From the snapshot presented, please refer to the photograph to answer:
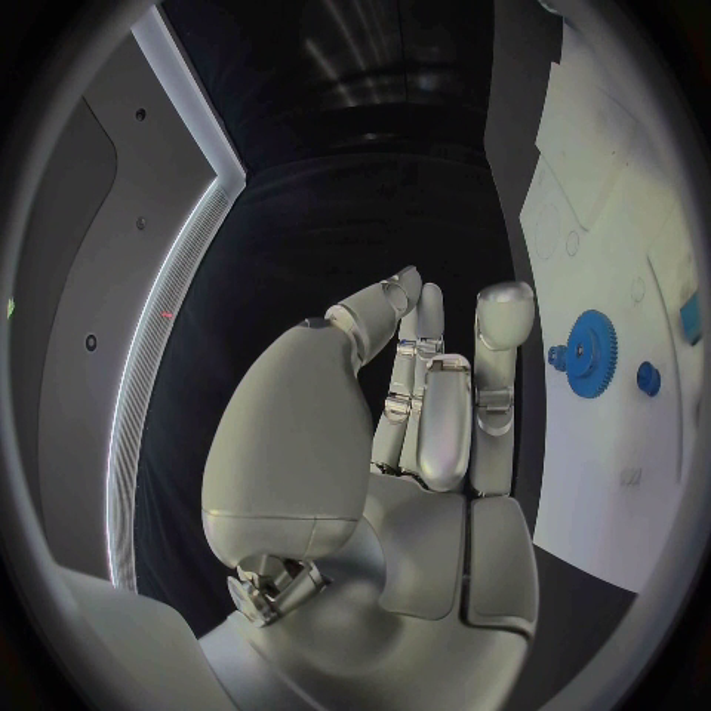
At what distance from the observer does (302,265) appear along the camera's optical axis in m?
0.789

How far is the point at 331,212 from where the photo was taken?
84.1 cm

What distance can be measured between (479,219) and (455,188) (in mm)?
180

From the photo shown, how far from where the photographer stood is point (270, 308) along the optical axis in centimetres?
77.2

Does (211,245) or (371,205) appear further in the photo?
(211,245)

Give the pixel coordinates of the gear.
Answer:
[588, 351]

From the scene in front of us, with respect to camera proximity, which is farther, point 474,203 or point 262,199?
point 262,199

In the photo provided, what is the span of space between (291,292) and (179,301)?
90.4 cm

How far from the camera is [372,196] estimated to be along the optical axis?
80.5cm

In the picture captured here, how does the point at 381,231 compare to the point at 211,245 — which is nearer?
the point at 381,231

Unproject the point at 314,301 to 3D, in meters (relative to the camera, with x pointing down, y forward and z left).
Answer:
(-0.162, 0.723, 0.161)

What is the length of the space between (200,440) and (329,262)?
827mm

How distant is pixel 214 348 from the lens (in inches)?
31.58

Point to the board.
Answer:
[621, 194]

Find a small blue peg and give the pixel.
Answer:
[648, 379]

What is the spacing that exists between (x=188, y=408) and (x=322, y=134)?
1468 mm

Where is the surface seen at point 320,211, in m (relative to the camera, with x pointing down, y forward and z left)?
(-0.558, 0.863, 0.180)

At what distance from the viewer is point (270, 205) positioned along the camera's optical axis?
1.012m

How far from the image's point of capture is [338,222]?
80.8cm

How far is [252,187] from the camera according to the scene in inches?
46.40
